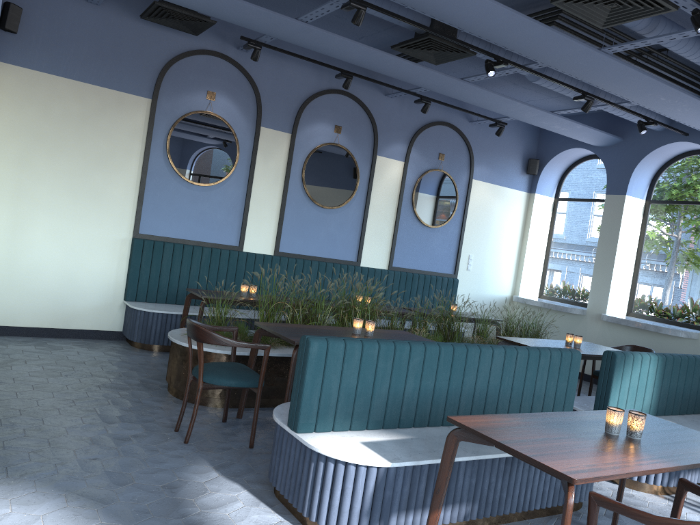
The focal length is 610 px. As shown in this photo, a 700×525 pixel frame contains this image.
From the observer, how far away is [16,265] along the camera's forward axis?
241 inches

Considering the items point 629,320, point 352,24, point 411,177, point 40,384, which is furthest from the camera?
point 411,177

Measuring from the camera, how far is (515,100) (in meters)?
7.38

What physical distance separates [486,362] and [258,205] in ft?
14.3

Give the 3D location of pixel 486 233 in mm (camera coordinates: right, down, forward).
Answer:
(2133, -454, 9479)

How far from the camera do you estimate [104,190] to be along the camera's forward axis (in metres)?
6.49

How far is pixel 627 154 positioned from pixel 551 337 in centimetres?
287

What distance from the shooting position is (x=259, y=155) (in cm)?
737

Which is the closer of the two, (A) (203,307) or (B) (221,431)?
(B) (221,431)

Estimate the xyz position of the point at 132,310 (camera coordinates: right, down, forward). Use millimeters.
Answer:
(-2331, 516, 6489)

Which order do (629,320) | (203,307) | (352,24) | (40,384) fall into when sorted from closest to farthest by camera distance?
(40,384)
(203,307)
(352,24)
(629,320)

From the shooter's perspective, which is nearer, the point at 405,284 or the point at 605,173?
the point at 405,284

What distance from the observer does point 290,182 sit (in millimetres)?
7626

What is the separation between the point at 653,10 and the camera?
4.25 meters

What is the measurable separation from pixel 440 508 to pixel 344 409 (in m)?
0.75

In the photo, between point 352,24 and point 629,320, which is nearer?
point 352,24

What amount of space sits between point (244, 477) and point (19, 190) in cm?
417

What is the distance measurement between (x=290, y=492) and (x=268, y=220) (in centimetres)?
475

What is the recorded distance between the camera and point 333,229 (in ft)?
26.4

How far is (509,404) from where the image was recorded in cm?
394

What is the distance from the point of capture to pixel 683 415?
504 centimetres

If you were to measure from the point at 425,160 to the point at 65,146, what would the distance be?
472 centimetres

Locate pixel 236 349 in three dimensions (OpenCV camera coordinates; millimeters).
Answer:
(-909, 700, 4871)
